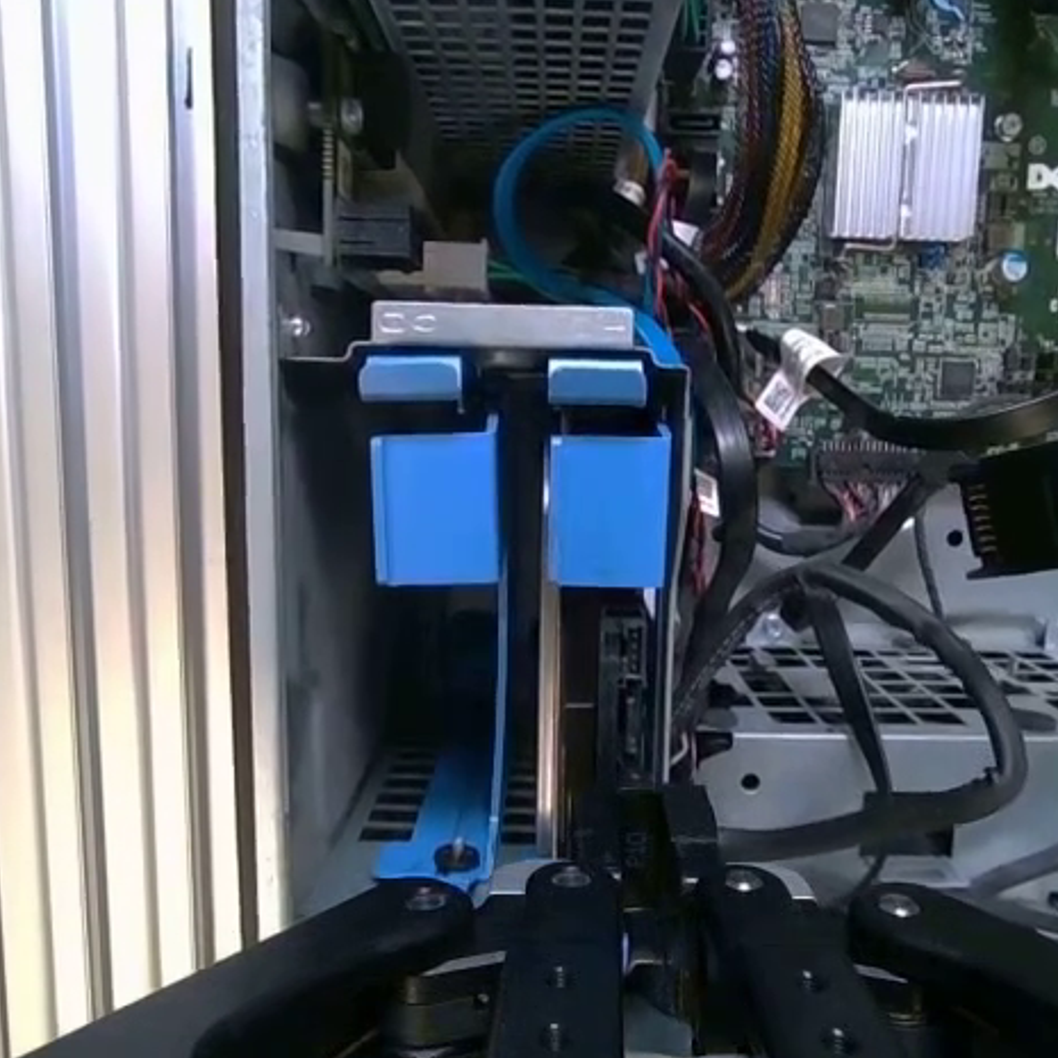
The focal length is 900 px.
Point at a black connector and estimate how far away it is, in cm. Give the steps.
Location: (1034, 503)
Endpoints: (1026, 448), (1043, 570)
Apparent size = √((1043 − 1026)² + (570 − 448)²) = 123 px
Actual size ≈ 1.3 cm
Depth = focal length × actual size ÷ apparent size = 900 × 1.3 ÷ 123 = 9.5 cm
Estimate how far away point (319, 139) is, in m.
0.159
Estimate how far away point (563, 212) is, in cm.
22.4
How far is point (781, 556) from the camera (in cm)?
30.0
